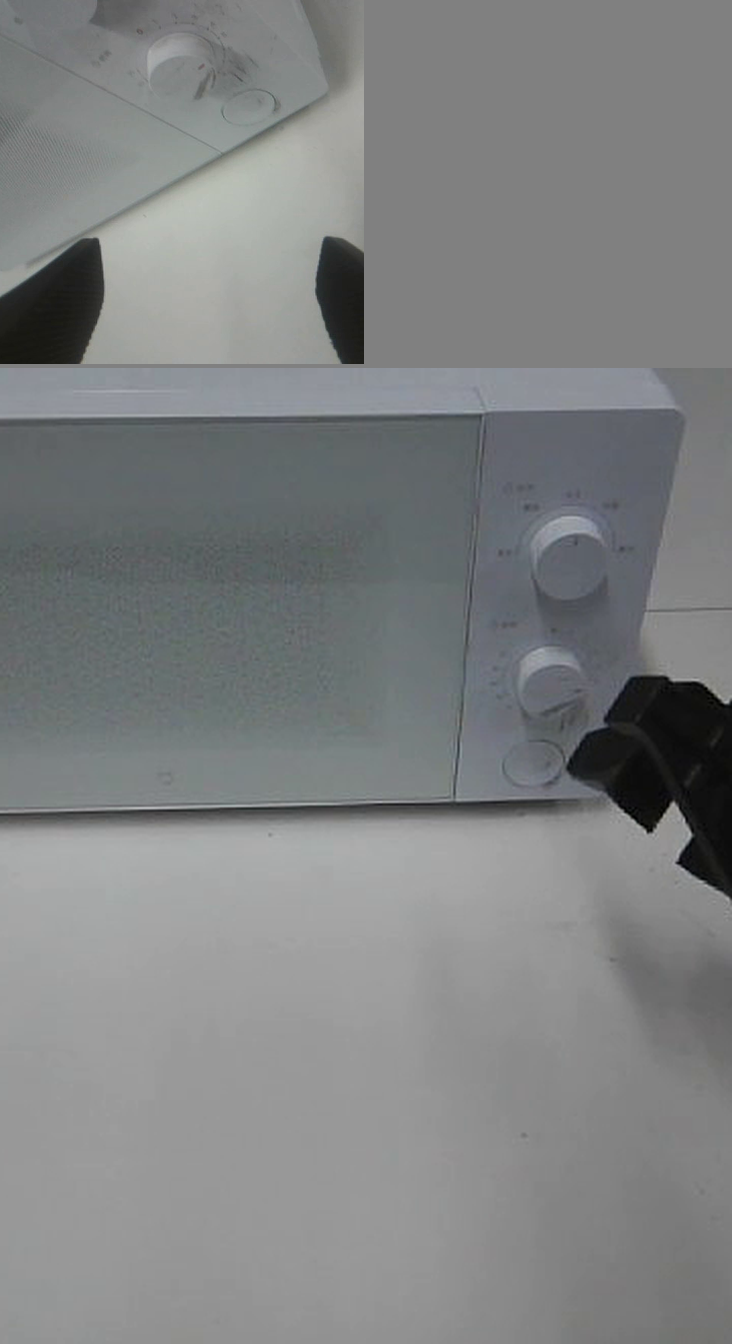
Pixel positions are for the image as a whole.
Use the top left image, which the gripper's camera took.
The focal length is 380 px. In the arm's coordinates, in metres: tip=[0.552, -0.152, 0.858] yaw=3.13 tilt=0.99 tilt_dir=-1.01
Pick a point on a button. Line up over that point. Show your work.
Button: pixel (250, 106)
Spot straight below the gripper: (348, 295)
Offset right in the picture ≈ -0.033 m
Offset up in the picture ≈ 0.118 m
Picture right, in the arm's axes = (cos(yaw), sin(yaw)) = (cos(3.13), sin(3.13)) = (-1.000, 0.012)
Picture up, in the arm's axes = (-sin(yaw), cos(yaw)) = (-0.012, -1.000)
Move = offset right * picture right + offset up * picture up = -0.033 * (-1.000, 0.012) + 0.118 * (-0.012, -1.000) = (0.032, -0.118) m
Target = tip + move = (0.552, -0.152) + (0.032, -0.118) = (0.584, -0.270) m
Length of the move = sqrt(0.032^2 + (-0.118)^2) = 0.122 m
Lined up to begin with (within 0.02 m)? 0.122 >= 0.02, so no
